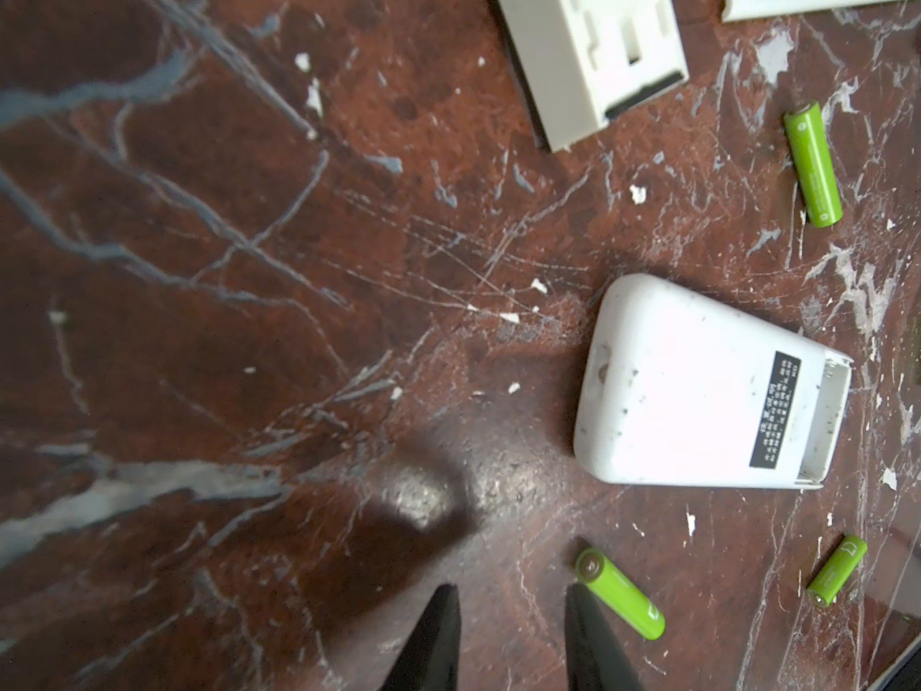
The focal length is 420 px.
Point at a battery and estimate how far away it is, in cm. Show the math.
Position in the image: (803, 122)
Edge pixels: (800, 108), (828, 226)
Size in pixels = √((828 − 800)² + (226 − 108)²) = 121 px
Physical size ≈ 4.3 cm
Distance from the camera = focal length × physical size / size in pixels = 420 × 4.3 / 121 = 14.9 cm
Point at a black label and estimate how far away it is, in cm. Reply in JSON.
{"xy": [786, 366], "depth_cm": 14.2}
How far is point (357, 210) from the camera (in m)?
0.085
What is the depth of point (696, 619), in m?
0.170
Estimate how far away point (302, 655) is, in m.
0.093
